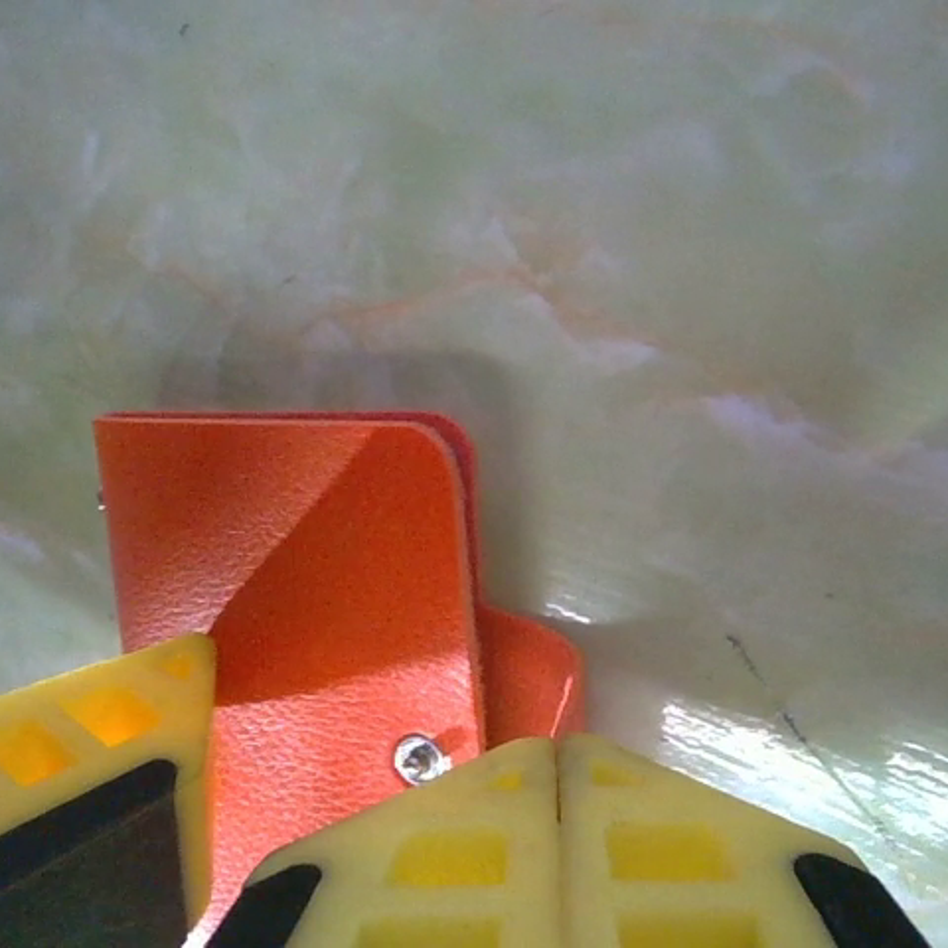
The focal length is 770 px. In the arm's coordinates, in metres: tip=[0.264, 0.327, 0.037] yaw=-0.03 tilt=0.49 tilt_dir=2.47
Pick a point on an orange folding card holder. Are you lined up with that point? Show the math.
Orange folding card holder: pixel (297, 538)
Going straight down, the gripper lands at: (619, 695)
Offset right in the image ≈ -0.046 m
Offset up in the image ≈ 0.025 m
Image right, in the arm's axes = (cos(yaw), sin(yaw)) = (cos(-0.03), sin(-0.03)) = (1.000, -0.030)
Image up, in the arm's axes = (-sin(yaw), cos(yaw)) = (0.030, 1.000)
Move = offset right × image right + offset up × image up = -0.046 × (1.000, -0.030) + 0.025 × (0.030, 1.000) = (-0.045, 0.026) m
New position = tip + move = (0.264, 0.327) + (-0.045, 0.026) = (0.219, 0.353) m
Distance to move = √((-0.045)² + 0.026²) = 0.052 m
Lined up (within 0.02 m)? 0.052 ≥ 0.02, so no
